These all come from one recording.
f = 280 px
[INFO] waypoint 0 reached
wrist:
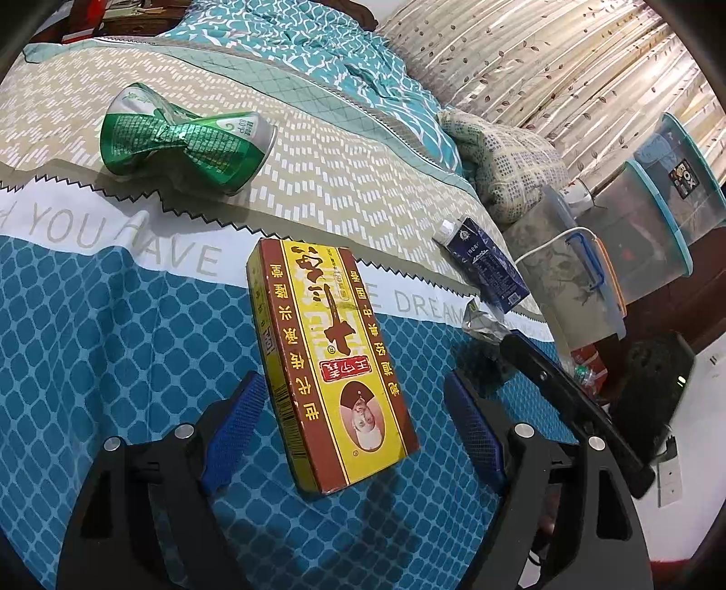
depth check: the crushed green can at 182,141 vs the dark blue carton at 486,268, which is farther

The dark blue carton is more distant.

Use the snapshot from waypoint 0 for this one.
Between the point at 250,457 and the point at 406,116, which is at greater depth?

It's the point at 406,116.

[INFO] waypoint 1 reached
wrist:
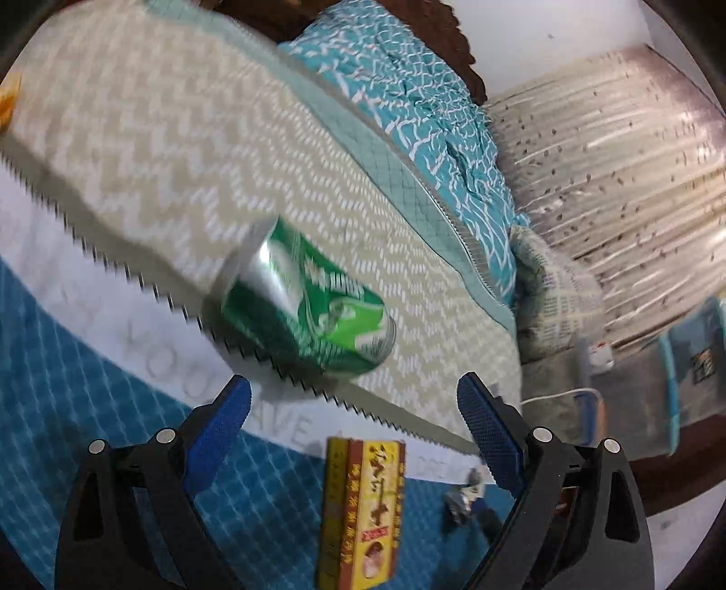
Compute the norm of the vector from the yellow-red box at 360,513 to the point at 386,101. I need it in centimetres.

About 86.4 centimetres apart.

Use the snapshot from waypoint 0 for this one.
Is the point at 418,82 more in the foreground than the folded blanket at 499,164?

No.

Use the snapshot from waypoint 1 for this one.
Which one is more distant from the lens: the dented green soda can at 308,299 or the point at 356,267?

The point at 356,267, I'd say.

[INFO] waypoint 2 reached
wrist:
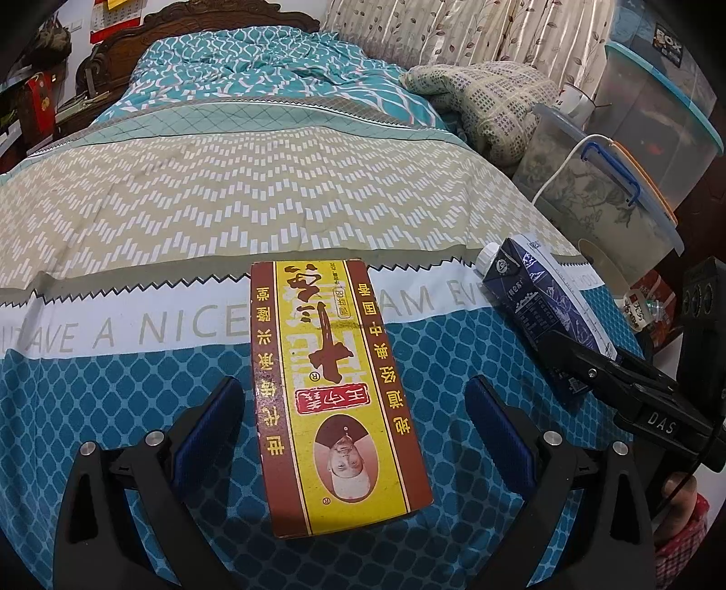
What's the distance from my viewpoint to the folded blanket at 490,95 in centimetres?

47.8 centimetres from the camera.

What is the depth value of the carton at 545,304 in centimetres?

Maybe 15.0 centimetres.

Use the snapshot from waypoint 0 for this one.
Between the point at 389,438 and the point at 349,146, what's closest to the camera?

Looks like the point at 389,438.

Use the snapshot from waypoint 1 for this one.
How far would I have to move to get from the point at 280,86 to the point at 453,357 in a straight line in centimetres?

41.8 centimetres

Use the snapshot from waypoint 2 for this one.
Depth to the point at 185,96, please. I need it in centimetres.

Roughly 43.5 centimetres from the viewpoint.

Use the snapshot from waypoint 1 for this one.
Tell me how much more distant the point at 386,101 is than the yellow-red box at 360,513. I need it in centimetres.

48.8 centimetres, approximately.

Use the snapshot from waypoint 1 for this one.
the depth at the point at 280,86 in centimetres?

I'd estimate 25.5 centimetres.

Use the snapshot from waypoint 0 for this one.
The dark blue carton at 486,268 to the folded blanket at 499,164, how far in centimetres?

approx 55.3 centimetres

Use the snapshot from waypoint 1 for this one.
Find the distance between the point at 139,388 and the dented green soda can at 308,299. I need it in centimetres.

Around 9.9 centimetres.

